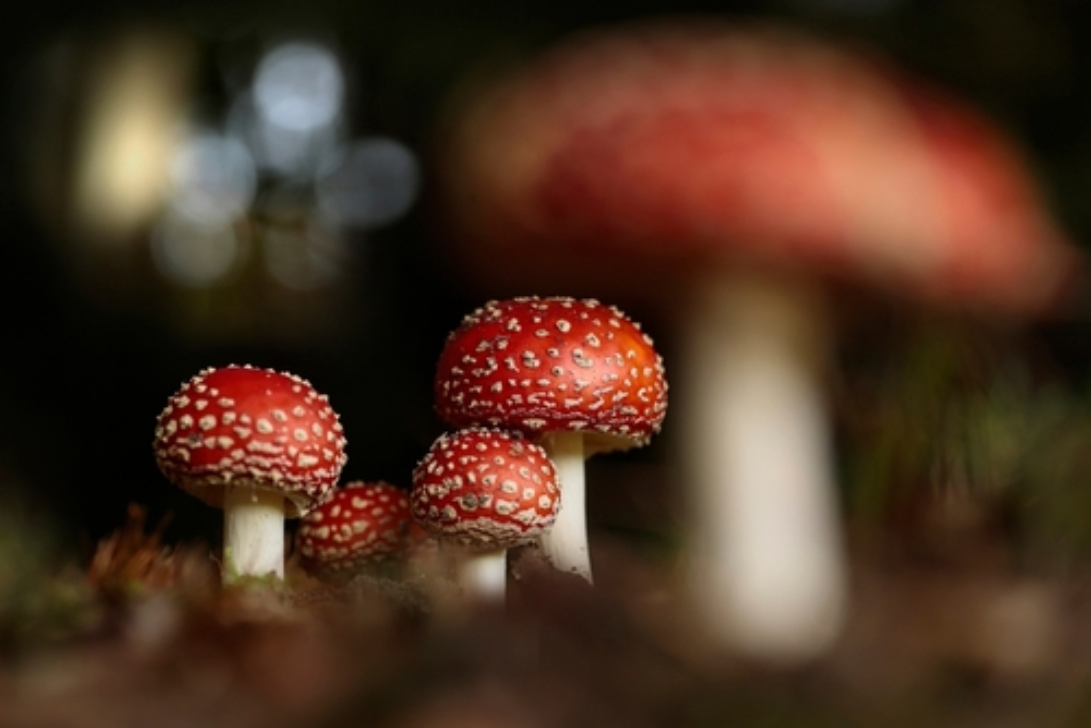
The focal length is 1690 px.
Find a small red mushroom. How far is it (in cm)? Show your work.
Pixel: (555, 391)
Endpoints: (496, 301), (590, 578)
Span in pixels = sqrt((590 - 496)^2 + (578 - 301)^2) = 293 px
True span ≈ 8.2 cm
Depth = focal length * true span / span in pixels = 1690 * 8.2 / 293 = 47.3 cm
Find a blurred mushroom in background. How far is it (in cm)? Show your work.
Pixel: (745, 260)
Endpoints: (631, 25), (845, 617)
Span in pixels = sqrt((845 - 631)^2 + (617 - 25)^2) = 629 px
True span ≈ 13.0 cm
Depth = focal length * true span / span in pixels = 1690 * 13.0 / 629 = 34.9 cm
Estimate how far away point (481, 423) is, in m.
0.487
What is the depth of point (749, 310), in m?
0.364
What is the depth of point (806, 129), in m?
0.337
